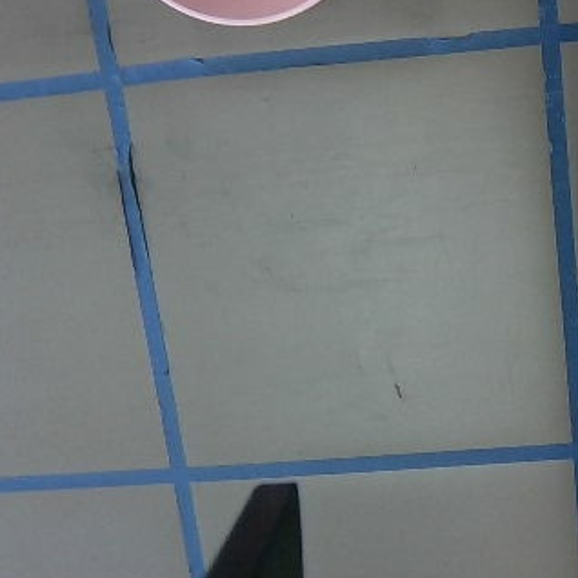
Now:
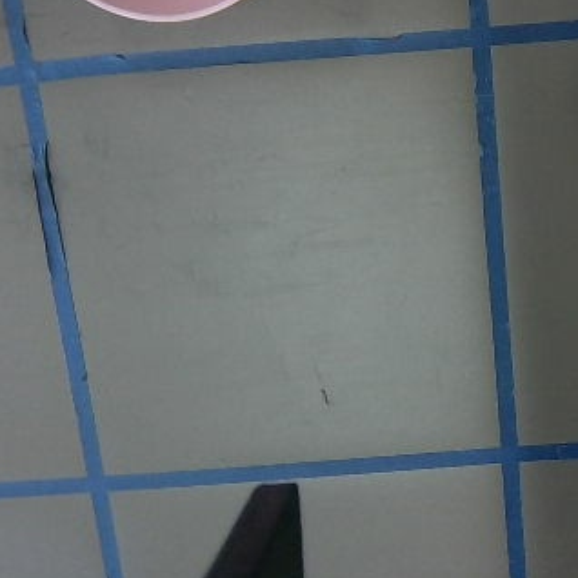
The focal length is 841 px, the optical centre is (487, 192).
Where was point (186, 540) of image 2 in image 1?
hidden
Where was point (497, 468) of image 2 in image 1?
[568, 463]
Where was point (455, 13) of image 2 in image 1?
[524, 12]
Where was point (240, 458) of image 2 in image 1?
[316, 452]
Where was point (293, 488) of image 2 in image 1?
on the gripper
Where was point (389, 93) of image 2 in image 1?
[461, 92]
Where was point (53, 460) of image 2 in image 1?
[138, 451]
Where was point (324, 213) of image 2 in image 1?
[397, 211]
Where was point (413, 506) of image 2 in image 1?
[485, 500]
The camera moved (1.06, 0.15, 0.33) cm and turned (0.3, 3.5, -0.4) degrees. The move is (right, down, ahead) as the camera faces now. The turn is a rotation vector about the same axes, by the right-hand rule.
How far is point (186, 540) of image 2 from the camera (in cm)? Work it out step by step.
Same point in image 1: hidden, so can't triangulate
Estimated depth ≈ 49.2 cm
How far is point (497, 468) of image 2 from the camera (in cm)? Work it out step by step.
Same point in image 1: (568, 463)
Lens distortion: small
Without the rotation = (568, 463) rotated by (-0.3, -3.5, 0.4) degrees = (515, 467)
Parallax in x = 515 - 497 = 18 px
Pixels from centre = 515 - 487 = 28 px
Depth = (focal length * move right - pixels from centre * move ahead) / parallax = (841 * 1.06 - 28 * 0.33) / 18 = (891.46 - 9.24) / 18 = 882.22 / 18 = 49.0 cm
